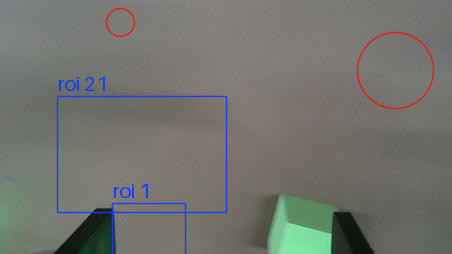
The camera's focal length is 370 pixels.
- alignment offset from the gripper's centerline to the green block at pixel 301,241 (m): right: 0.06; down: 0.09
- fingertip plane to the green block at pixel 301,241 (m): 0.16
